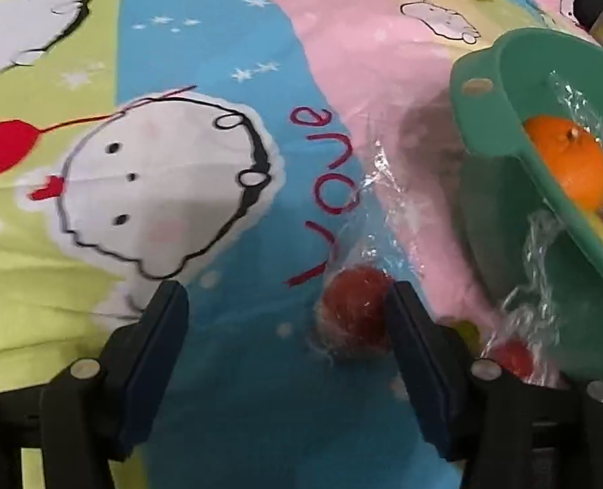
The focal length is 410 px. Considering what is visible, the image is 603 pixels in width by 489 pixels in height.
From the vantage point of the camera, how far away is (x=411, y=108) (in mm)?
233

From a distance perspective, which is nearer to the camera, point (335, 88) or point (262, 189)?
point (262, 189)

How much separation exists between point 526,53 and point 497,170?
0.324 feet

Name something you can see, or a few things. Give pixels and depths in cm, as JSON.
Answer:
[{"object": "wrapped red fruit", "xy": [354, 310], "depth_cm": 12.1}]

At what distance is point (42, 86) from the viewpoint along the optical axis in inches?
7.47

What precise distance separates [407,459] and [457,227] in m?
0.111

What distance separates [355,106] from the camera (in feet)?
0.736

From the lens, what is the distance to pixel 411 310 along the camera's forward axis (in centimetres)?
10.4

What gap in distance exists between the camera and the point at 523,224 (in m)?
0.126

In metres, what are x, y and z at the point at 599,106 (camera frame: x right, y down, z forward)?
(0.195, -0.081, 0.202)

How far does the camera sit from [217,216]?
168 millimetres

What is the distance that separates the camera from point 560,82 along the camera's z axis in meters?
0.193

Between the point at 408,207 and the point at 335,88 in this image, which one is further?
the point at 335,88

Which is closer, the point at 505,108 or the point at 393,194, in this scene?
the point at 505,108

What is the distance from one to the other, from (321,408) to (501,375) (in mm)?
73

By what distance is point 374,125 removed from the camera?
0.219 meters

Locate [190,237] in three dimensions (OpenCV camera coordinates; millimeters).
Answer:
(-45, -2, 161)

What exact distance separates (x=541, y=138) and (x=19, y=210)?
24.6 centimetres
